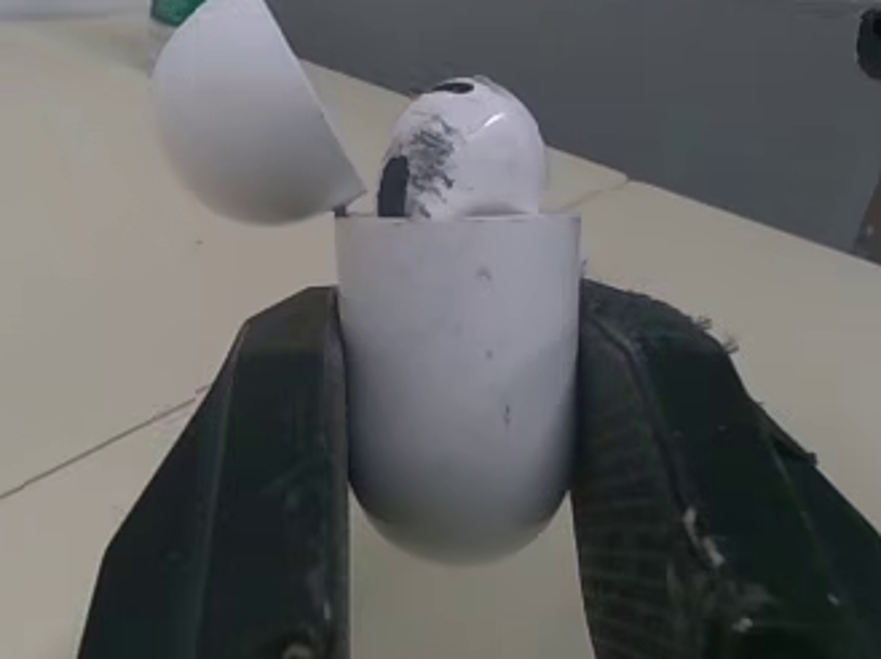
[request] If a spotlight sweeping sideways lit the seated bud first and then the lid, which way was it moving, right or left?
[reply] left
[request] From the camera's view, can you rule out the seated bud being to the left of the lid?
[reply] yes
